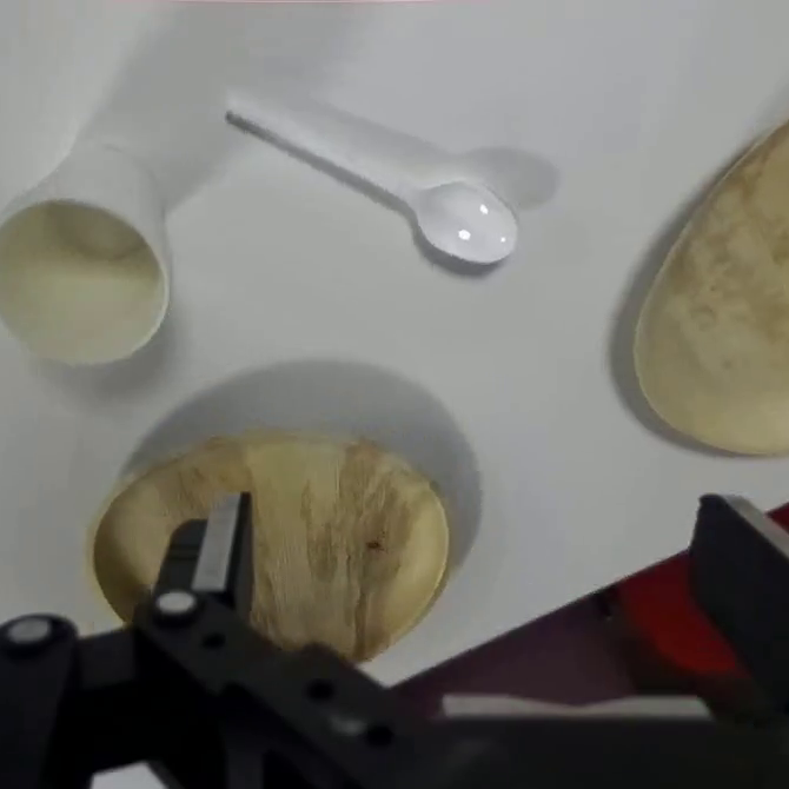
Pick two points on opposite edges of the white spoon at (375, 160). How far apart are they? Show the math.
Actual size ~ 14.0 cm
Edges: (283, 101), (513, 248)
Size in pixels = sqrt((513 - 283)**2 + (248 - 101)**2) = 273 px
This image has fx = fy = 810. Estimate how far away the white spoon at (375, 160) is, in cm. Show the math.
Depth = focal length * actual size / size in pixels = 810 * 14.0 / 273 = 41.5 cm
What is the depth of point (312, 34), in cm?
37.8
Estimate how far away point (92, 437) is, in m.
0.51
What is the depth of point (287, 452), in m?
0.52
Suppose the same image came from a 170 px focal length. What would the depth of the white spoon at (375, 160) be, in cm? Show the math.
Depth = focal length * actual size / size in pixels = 170 * 14.0 / 273 = 8.7 cm
